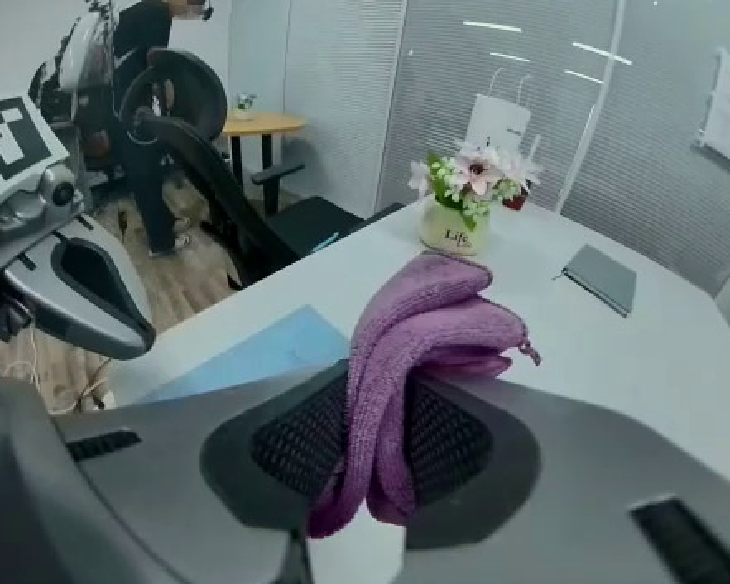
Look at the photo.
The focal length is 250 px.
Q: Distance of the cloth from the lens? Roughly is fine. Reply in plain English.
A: The camera sees the cloth at a depth of 10 centimetres.
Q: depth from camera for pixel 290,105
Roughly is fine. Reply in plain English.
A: Seen from the camera, pixel 290,105 lies at a depth of 167 centimetres.
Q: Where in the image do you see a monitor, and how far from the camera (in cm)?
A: I don't see a monitor.
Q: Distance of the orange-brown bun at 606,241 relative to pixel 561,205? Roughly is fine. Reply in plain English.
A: I can't see the orange-brown bun here.
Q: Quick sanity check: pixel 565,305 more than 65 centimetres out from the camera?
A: Nope
